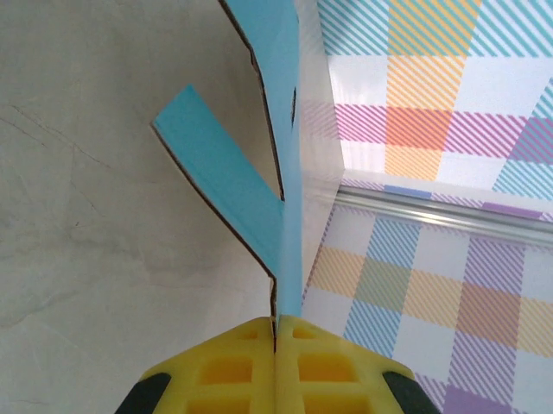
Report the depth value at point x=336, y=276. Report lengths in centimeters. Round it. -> ~67 centimeters
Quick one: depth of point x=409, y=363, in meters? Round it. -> ~0.57 meters
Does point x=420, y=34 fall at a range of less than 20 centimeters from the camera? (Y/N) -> N
